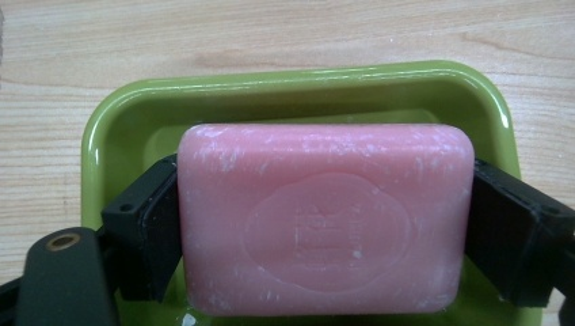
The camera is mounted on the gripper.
- depth difference (the point at (441, 53) farther than the point at (558, 235)): 66 millimeters
- distance from camera to the point at (200, 90): 87 millimeters
- the point at (72, 186) z-depth: 119 millimeters
- the point at (128, 265) depth: 66 millimeters
- the point at (414, 231) depth from viewpoint: 73 millimeters
- the point at (425, 310) / the point at (200, 90) distance: 88 millimeters
- camera depth of the point at (425, 310): 77 millimeters
